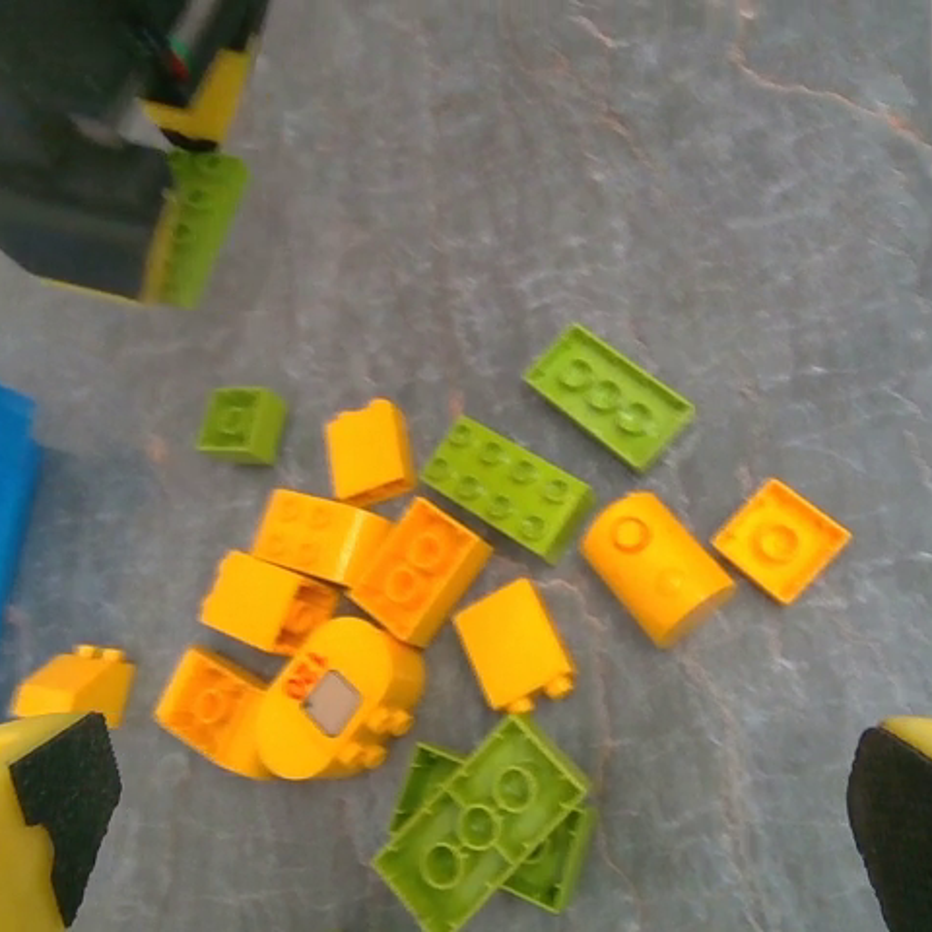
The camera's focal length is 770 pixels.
Measured horizontally, which is nearer the right border of the photo: the small green square brick at (243,418) or the green lego at (515,787)?
the green lego
Coming at the small green square brick at (243,418) from the same side as the green lego at (515,787): is that the right or left in the camera image?
right
If detections are sorted by top-left-origin y in ascending order, which comes first, the orange brick at (430,562) or the green lego at (515,787)?
the orange brick
If a torch held at the camera lights two identical objects, which ends up lit more weakly, the green lego at (515,787) or the small green square brick at (243,418)?
the small green square brick
